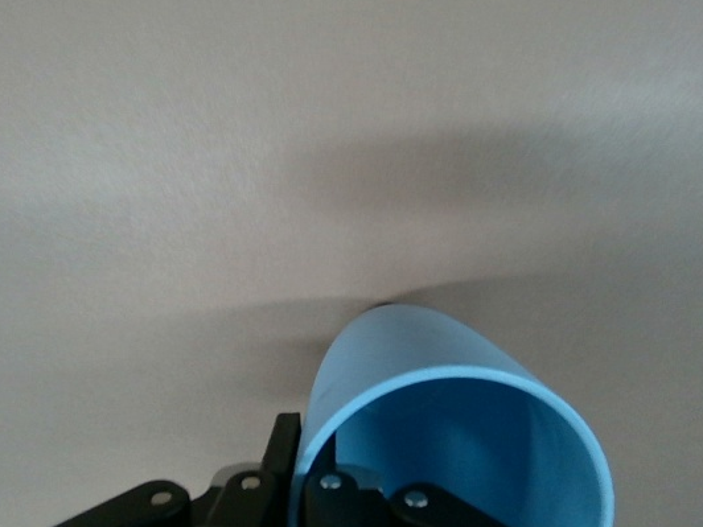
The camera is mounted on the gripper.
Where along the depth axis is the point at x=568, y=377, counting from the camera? 22.7 centimetres
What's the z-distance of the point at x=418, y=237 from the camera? 21.4 centimetres
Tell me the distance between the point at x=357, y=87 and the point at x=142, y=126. 8.8 centimetres
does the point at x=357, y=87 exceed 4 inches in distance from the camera Yes
